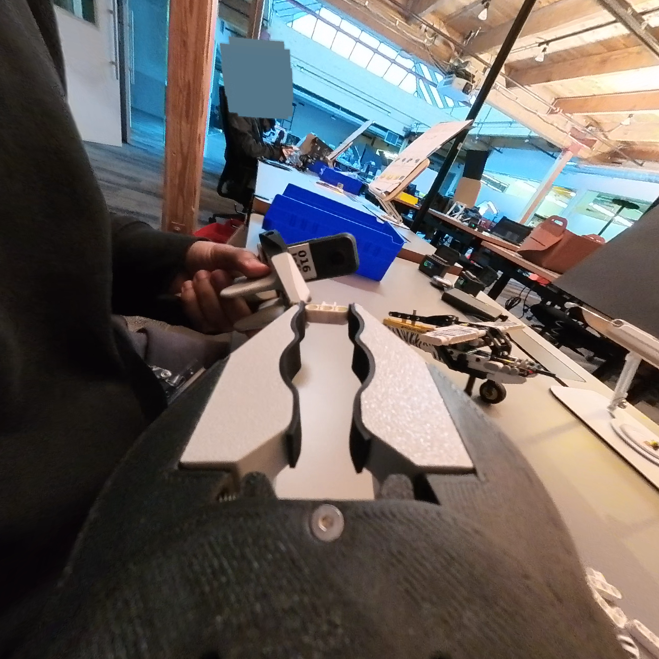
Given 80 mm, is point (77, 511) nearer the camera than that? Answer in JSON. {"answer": false}
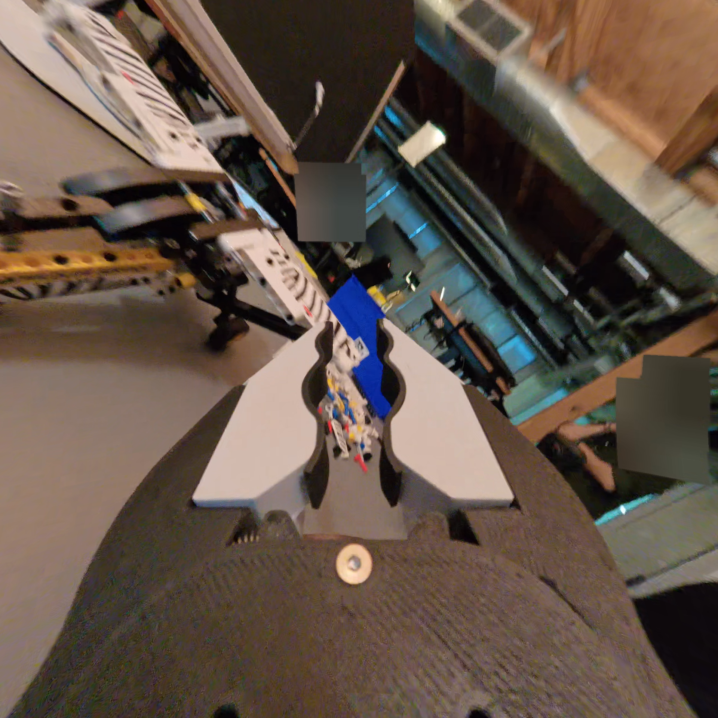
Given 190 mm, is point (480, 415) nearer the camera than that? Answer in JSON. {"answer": true}
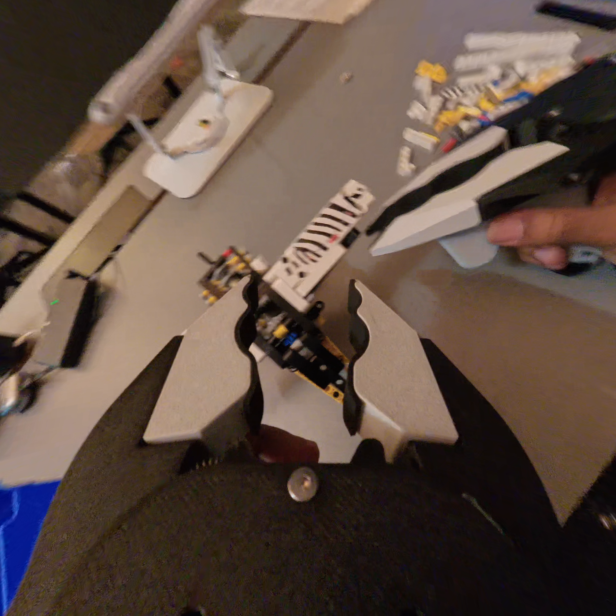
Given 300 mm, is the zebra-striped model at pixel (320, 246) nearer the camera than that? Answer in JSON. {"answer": true}
